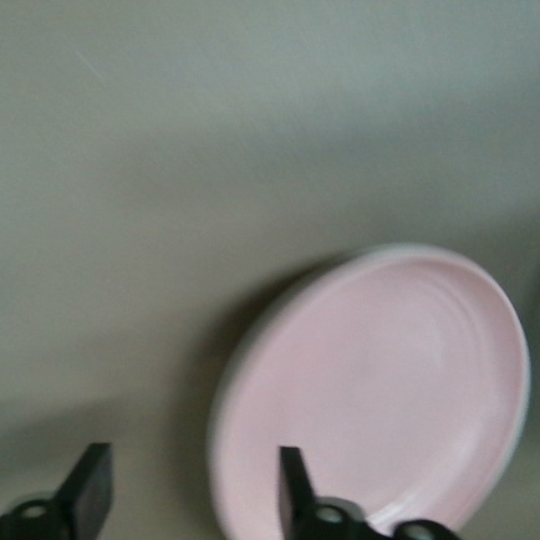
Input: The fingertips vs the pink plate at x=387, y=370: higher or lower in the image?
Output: lower
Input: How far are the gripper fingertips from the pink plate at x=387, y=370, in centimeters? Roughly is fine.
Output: 15 centimeters
